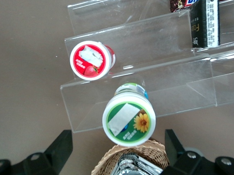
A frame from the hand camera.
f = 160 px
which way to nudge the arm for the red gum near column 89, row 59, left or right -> left
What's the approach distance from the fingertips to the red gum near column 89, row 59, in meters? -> ~0.066 m
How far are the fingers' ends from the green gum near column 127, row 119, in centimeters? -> ~1.4 cm
